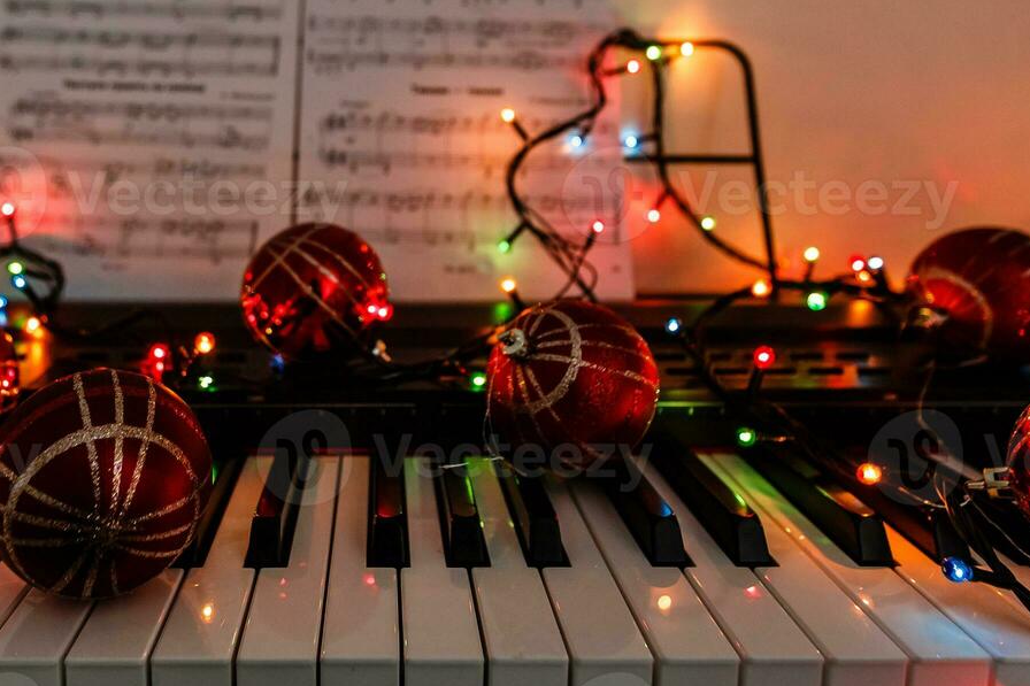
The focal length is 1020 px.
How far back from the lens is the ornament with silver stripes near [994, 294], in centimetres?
41.3
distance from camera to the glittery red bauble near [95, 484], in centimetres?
29.6
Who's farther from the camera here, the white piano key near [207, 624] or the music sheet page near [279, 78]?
music sheet page
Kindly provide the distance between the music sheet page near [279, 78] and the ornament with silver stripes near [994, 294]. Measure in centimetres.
33.8
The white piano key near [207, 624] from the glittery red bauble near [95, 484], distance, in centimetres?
5.3
